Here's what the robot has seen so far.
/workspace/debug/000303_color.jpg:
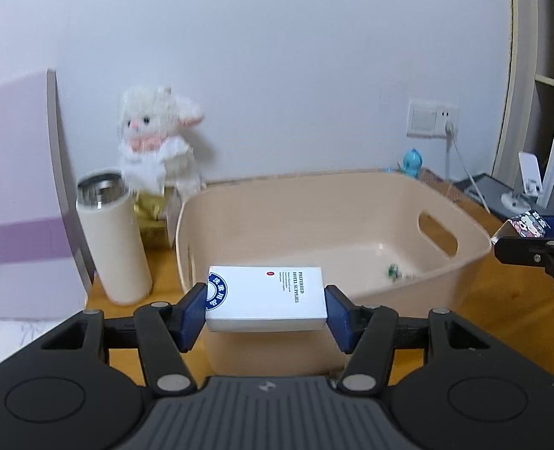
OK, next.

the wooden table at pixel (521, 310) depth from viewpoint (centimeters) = 32
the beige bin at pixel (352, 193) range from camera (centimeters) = 41
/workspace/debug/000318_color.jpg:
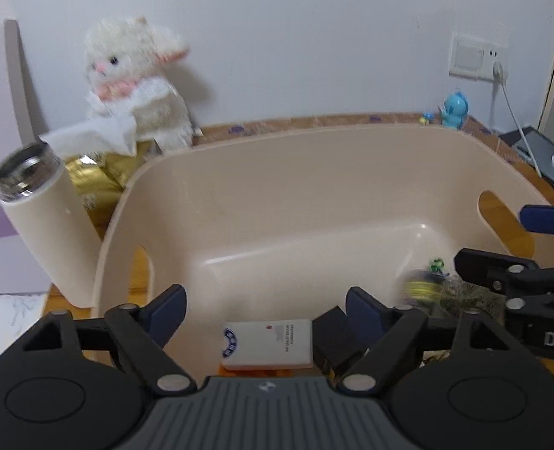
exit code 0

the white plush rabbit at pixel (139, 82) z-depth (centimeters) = 35
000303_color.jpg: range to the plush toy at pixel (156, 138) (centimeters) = 49
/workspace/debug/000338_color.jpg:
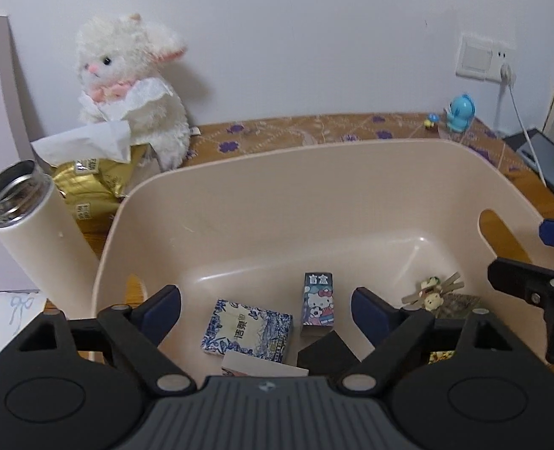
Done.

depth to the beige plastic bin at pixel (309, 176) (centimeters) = 25
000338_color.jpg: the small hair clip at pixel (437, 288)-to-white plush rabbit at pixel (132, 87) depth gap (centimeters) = 7
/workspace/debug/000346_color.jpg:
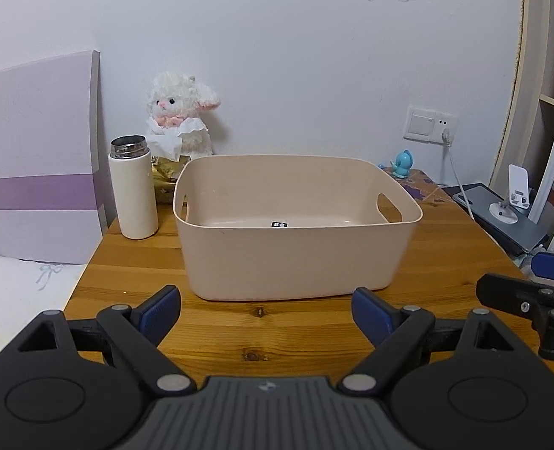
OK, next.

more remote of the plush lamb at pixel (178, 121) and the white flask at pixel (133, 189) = plush lamb
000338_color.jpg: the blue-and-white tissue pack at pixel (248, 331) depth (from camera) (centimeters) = 23
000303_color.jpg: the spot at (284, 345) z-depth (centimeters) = 22
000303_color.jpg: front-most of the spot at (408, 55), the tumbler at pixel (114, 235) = tumbler at pixel (114, 235)
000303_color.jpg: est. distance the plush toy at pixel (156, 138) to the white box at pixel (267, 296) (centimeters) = 44
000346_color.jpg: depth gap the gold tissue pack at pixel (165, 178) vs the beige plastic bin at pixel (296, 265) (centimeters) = 21
